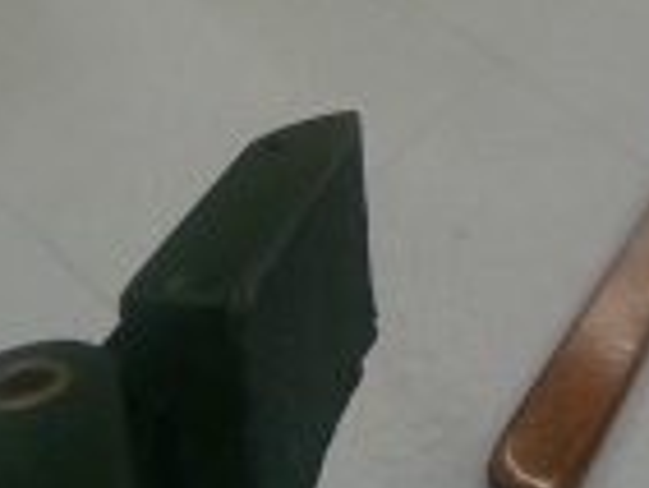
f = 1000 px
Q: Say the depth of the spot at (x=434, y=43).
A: 22.2 centimeters
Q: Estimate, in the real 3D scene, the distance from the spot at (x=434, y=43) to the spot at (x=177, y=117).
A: 5.7 centimeters
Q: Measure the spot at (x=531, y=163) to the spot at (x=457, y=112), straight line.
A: 2.0 centimeters
